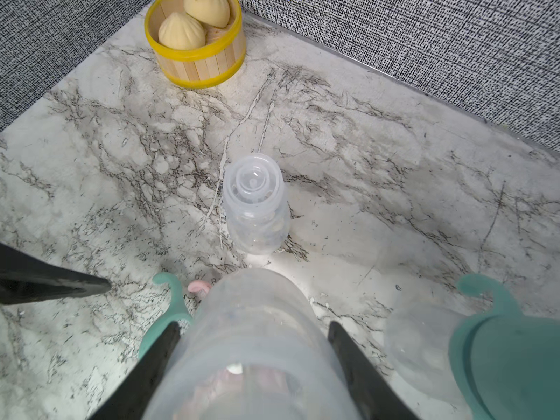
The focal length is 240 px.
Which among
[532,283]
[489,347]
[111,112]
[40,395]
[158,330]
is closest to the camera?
[489,347]

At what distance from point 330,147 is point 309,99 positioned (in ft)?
0.307

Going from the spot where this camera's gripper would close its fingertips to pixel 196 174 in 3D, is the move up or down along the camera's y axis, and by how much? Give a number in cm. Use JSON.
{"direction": "up", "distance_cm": 10.0}

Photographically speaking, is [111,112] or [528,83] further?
[111,112]

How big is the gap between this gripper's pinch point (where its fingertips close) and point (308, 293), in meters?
0.215

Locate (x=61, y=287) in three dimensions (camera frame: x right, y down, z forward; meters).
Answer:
(-0.139, 0.046, 0.136)

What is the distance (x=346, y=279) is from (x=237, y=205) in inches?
7.36

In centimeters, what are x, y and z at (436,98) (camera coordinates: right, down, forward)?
(24.6, -16.6, 40.2)

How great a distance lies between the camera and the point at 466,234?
1.098 ft

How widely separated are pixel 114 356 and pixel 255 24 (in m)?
0.563

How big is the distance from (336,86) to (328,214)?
0.713ft

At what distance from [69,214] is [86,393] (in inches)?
8.81

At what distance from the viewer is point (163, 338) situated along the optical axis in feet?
0.261

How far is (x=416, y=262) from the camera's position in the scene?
321 millimetres

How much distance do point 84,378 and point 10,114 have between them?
0.500m

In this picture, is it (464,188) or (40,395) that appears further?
(464,188)

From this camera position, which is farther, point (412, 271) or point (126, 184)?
point (126, 184)

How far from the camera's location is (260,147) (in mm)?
367

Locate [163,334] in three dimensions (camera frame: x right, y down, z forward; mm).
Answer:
(-42, 42, 81)

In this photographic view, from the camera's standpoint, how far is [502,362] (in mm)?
152

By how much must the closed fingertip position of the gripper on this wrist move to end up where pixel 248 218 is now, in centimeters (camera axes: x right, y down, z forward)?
(-1.7, -4.2, 9.8)

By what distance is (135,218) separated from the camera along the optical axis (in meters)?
0.322

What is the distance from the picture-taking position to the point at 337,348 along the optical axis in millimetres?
88

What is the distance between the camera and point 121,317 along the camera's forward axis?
28.1 centimetres

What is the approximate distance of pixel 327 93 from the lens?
15.93 inches

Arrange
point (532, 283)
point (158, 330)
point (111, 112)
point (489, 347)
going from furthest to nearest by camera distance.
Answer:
point (111, 112) → point (532, 283) → point (158, 330) → point (489, 347)

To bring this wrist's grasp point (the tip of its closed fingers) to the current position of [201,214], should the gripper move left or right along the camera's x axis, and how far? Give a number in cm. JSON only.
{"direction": "left", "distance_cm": 10.5}
